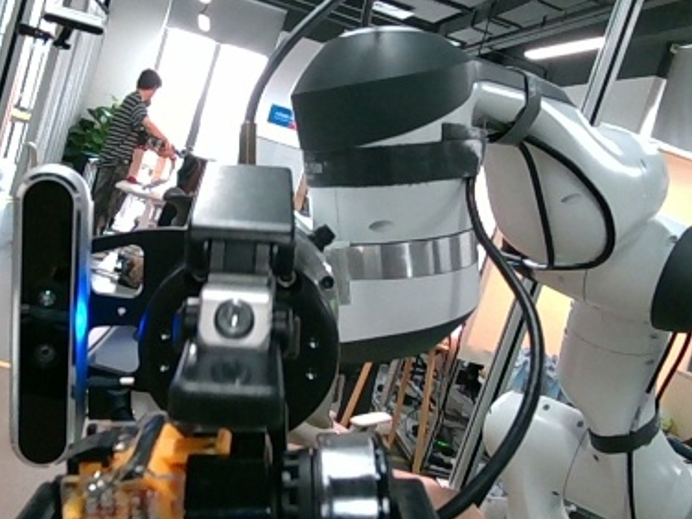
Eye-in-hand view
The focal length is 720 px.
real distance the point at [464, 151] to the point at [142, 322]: 247 mm
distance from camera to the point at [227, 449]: 145 mm
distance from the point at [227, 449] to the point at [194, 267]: 45 mm
